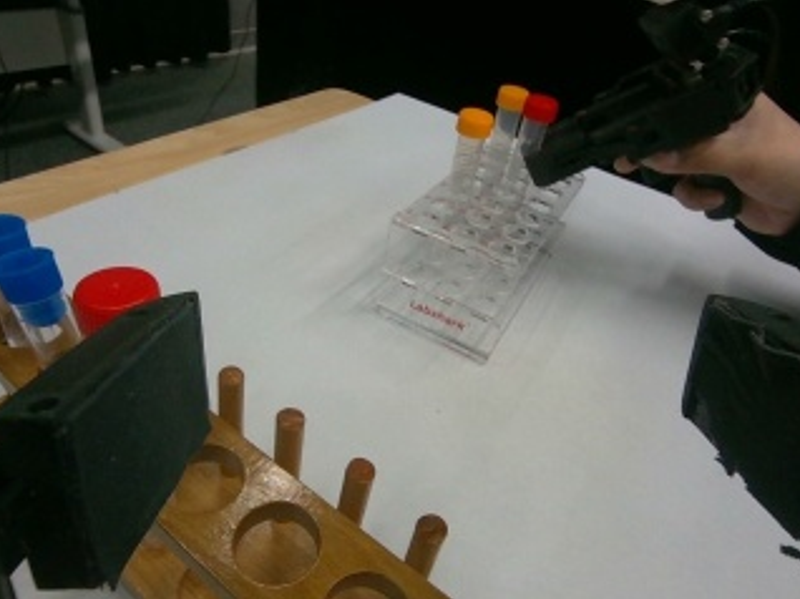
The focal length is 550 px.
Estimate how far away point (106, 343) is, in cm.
7.2
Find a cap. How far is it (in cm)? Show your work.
Pixel: (119, 288)
Endpoints: (76, 310), (150, 272)
Size in the image = √((150 − 76)² + (310 − 272)²) = 83 px
True size ≈ 2.0 cm
Depth = focal length × true size / size in the image = 550 × 2.0 / 83 = 13.3 cm
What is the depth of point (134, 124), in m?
1.92
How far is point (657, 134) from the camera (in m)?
0.32
